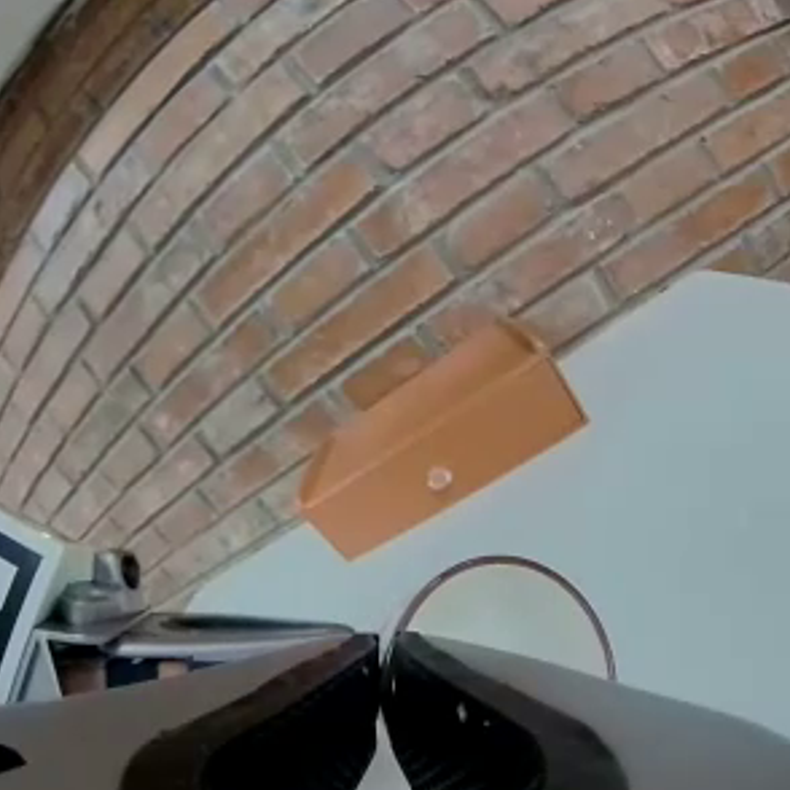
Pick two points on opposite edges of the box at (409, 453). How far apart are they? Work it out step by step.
True span ~ 23.9 cm
Opposite edges: (304, 517), (554, 365)
Apparent span = sqrt((554 - 304)**2 + (517 - 365)**2) = 293 px
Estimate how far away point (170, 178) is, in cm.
36.5
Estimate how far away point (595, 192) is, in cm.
33.8
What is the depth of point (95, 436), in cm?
51.3
